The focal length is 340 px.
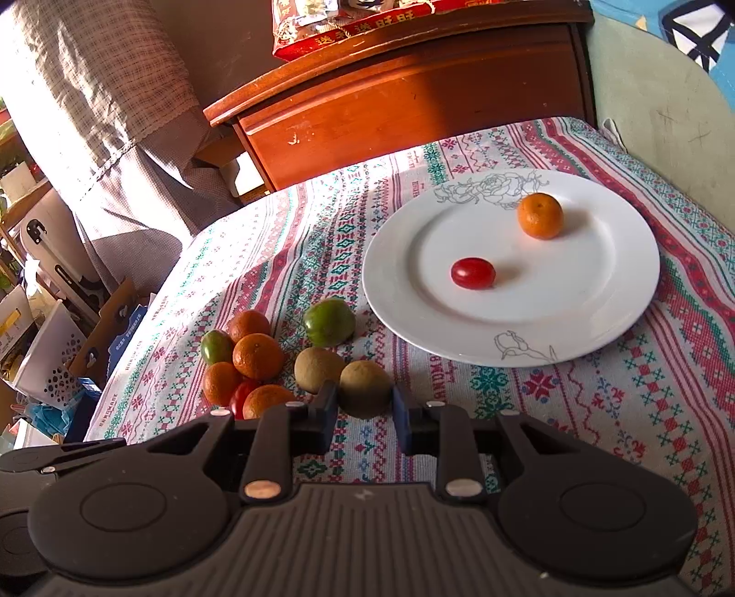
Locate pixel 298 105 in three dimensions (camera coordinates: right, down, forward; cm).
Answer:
(-7.7, -24.6, 35.6)

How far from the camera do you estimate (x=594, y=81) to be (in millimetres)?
270

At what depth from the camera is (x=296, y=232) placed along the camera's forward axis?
0.351 meters

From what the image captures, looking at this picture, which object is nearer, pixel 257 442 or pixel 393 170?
pixel 257 442

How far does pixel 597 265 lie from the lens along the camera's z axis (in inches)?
6.79

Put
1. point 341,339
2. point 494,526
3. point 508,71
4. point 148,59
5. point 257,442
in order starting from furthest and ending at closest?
point 148,59 → point 508,71 → point 341,339 → point 257,442 → point 494,526

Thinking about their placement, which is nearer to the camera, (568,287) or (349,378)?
(349,378)

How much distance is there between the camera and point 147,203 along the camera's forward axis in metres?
0.518

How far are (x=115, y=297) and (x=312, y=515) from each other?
670mm

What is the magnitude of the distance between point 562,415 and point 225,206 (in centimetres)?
64.0

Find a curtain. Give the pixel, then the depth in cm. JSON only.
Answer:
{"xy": [106, 115], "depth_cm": 40.1}

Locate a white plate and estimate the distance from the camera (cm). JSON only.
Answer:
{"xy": [597, 321], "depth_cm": 14.1}

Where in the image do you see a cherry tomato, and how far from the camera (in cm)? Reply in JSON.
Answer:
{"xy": [473, 273], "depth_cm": 19.0}

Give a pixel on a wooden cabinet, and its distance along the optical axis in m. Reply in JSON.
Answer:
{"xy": [413, 101], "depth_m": 0.338}

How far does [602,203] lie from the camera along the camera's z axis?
19.8cm

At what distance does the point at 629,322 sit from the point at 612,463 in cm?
11.0

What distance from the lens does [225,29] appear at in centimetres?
56.6

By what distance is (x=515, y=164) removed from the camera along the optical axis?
293mm

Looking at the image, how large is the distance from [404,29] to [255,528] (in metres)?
0.397

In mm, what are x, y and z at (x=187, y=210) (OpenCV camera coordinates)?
(-324, -183, 556)

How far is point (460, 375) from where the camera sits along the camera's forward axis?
0.542 feet
